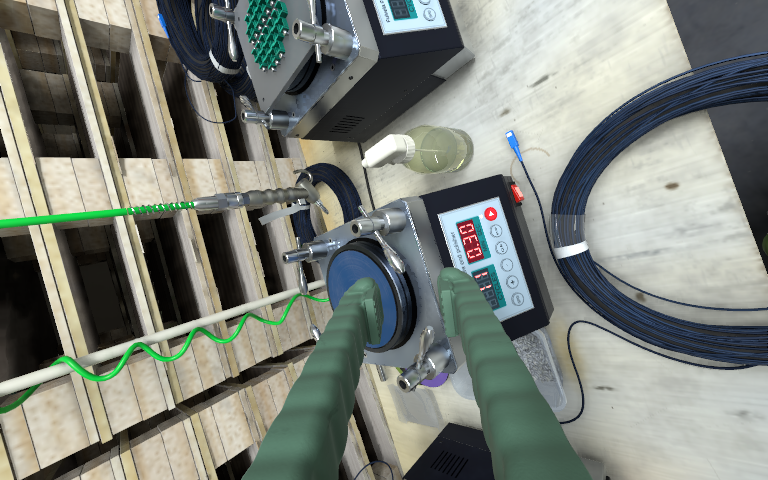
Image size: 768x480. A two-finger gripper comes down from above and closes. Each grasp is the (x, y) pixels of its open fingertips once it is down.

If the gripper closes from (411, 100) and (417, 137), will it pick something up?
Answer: No

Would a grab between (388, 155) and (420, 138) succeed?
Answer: No

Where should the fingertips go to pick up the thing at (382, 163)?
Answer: [[381, 179], [418, 128]]

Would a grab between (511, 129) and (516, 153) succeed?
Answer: No

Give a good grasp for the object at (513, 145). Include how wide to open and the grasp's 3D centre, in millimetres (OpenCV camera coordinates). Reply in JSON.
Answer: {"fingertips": [[502, 146], [525, 135]], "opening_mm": 34, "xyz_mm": [176, -134, 401]}

